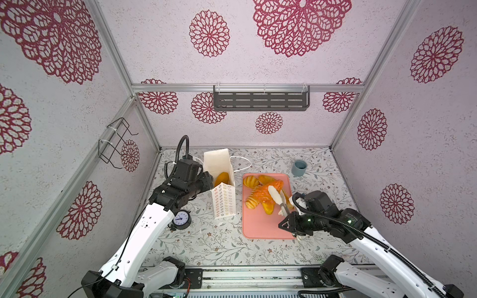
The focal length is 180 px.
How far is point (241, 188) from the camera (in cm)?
102.4
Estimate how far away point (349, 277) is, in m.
0.595
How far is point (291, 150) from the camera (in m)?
1.233
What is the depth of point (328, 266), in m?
0.659
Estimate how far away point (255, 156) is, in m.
1.197
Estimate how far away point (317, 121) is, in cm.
114.2
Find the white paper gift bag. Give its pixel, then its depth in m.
(223, 196), 0.801 m
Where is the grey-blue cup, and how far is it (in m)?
(299, 168), 1.049 m
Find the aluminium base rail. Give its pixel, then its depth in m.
(311, 278), 0.751 m
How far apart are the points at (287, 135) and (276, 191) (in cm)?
57.3
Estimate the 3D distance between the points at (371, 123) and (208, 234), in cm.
98.4
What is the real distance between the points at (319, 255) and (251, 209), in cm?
35.9
